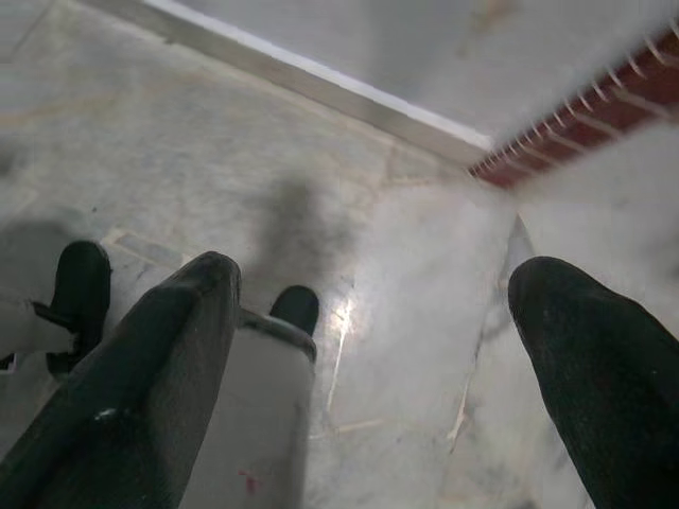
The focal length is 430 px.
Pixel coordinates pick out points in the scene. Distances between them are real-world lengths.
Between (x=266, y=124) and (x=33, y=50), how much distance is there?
359 mm

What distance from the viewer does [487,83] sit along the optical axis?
0.434 metres

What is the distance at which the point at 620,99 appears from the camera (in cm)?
35.0

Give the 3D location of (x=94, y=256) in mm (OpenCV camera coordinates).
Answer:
(-351, 13, 611)

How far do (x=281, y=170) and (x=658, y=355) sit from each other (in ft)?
1.949

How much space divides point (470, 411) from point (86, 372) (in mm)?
650

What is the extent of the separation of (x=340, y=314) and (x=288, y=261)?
10.9 centimetres

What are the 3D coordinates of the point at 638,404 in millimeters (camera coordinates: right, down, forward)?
(43, 23, 62)

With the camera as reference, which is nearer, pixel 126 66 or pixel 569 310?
pixel 569 310

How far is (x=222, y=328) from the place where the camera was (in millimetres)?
88

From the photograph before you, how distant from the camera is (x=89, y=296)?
23.49 inches

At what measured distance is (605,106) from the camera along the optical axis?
365 mm

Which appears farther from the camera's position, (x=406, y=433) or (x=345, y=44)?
(x=406, y=433)

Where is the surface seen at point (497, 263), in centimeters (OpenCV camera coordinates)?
(23.3, 2.4, 63.4)

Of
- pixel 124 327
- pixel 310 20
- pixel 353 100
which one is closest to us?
pixel 124 327

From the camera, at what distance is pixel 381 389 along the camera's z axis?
2.037 ft

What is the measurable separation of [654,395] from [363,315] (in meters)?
0.572

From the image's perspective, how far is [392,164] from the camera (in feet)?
2.072

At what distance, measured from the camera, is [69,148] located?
623mm

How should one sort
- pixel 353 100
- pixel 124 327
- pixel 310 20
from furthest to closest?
pixel 353 100 > pixel 310 20 > pixel 124 327

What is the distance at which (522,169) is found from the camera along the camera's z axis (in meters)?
0.563

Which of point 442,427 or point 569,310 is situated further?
point 442,427

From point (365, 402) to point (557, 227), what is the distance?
38.2 cm
